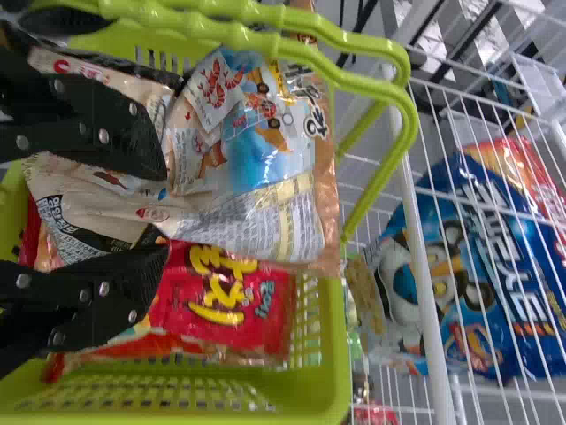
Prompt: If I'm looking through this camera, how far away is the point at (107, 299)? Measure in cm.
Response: About 12.9 cm.

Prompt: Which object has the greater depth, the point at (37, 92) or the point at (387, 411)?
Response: The point at (387, 411) is the farther one.

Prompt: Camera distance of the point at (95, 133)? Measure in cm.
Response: Roughly 12.7 cm from the viewpoint.

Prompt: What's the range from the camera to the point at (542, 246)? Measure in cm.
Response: Somewhere near 37.1 cm.

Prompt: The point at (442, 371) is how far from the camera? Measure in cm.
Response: Its depth is about 22.9 cm.

